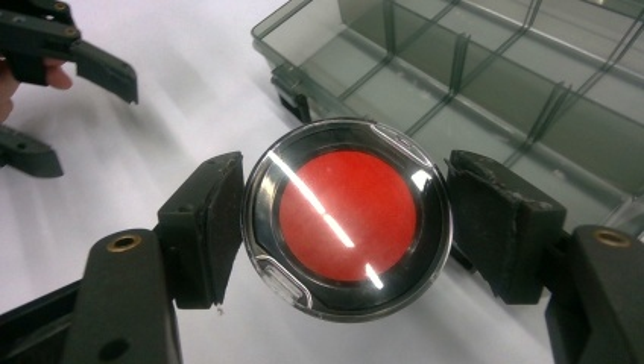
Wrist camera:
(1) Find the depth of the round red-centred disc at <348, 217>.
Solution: It's about 85 millimetres away.
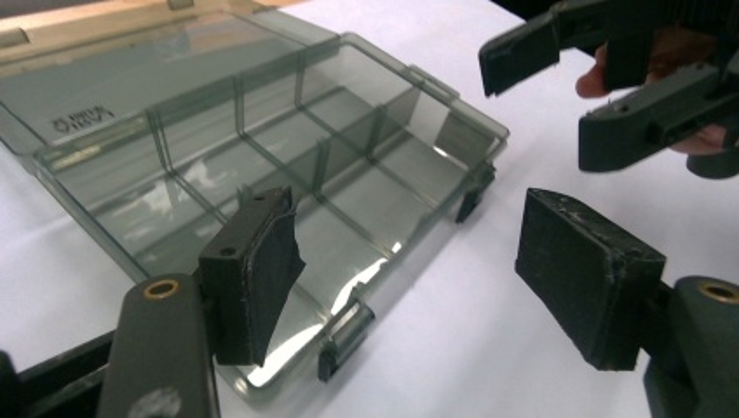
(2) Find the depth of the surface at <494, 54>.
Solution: It's about 170 millimetres away.
